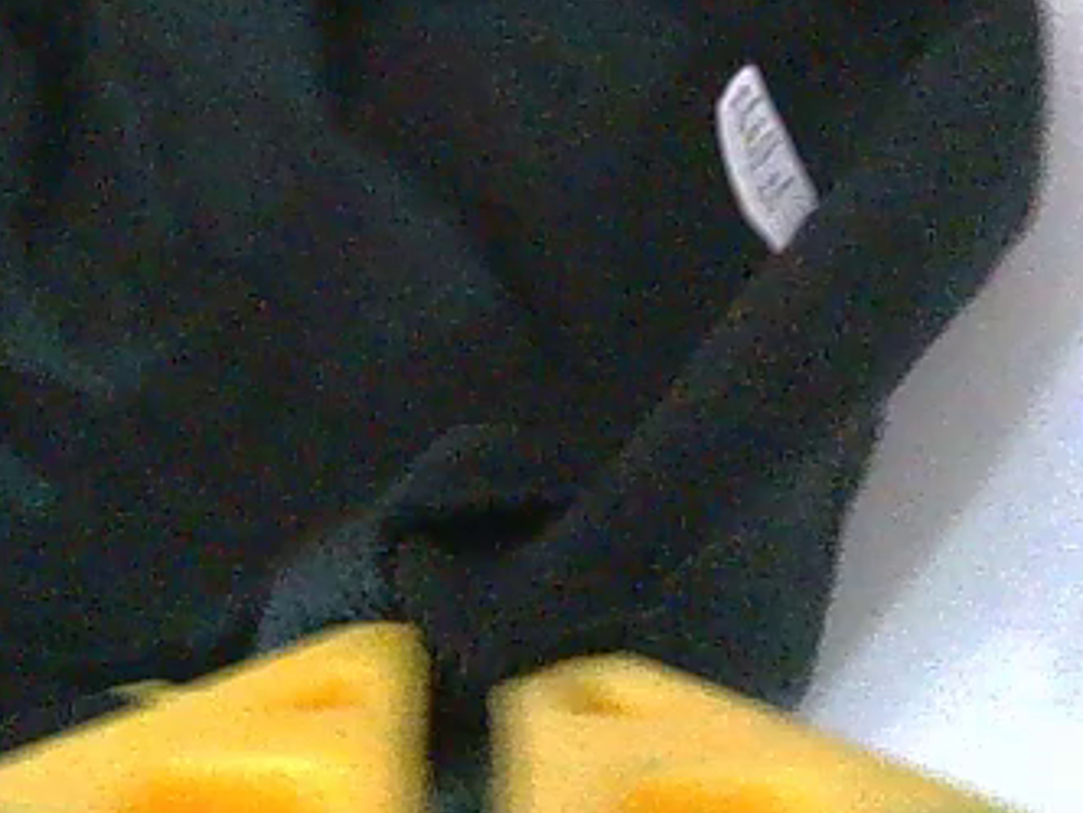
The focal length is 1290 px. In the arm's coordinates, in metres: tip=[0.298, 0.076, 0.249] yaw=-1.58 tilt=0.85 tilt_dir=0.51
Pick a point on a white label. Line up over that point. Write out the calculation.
White label: pixel (774, 194)
Spot straight below the gripper: (465, 687)
Offset right in the picture ~ -0.036 m, after correcting for the viewing angle (in raw pixels, the point is right of the landing spot)
Offset up in the picture ~ 0.097 m
Picture right, in the arm's axes = (cos(yaw), sin(yaw)) = (cos(-1.58), sin(-1.58)) = (-0.009, -1.000)
Picture up, in the arm's axes = (-sin(yaw), cos(yaw)) = (1.000, -0.009)
Move = offset right * picture right + offset up * picture up = -0.036 * (-0.009, -1.000) + 0.097 * (1.000, -0.009) = (0.097, 0.035) m
New position = tip + move = (0.298, 0.076) + (0.097, 0.035) = (0.395, 0.111) m
Length of the move = sqrt(0.097**2 + 0.035**2) = 0.103 m
Lined up before the move (within 0.02 m)? 0.103 >= 0.02, so no
